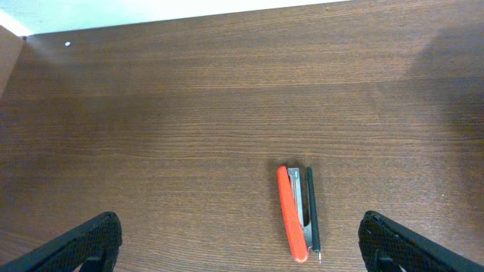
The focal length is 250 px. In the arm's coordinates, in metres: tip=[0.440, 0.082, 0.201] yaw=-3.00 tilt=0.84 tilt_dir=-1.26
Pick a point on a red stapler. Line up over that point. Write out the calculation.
Red stapler: pixel (296, 214)
Where the gripper would land: (274, 228)
Error right in the image ≈ 0.026 m
Error up in the image ≈ 0.014 m
Image right, in the arm's axes = (cos(yaw), sin(yaw)) = (cos(-3.00), sin(-3.00)) = (-0.990, -0.141)
Image up, in the arm's axes = (-sin(yaw), cos(yaw)) = (0.141, -0.990)
Move = error right × image right + error up × image up = 0.026 × (-0.990, -0.141) + 0.014 × (0.141, -0.990) = (-0.024, -0.018) m
Target = tip + move = (0.440, 0.082) + (-0.024, -0.018) = (0.416, 0.064) m
Length of the move = √((-0.024)² + (-0.018)²) = 0.030 m
Lined up to begin with (within 0.02 m)? 0.030 ≥ 0.02, so no
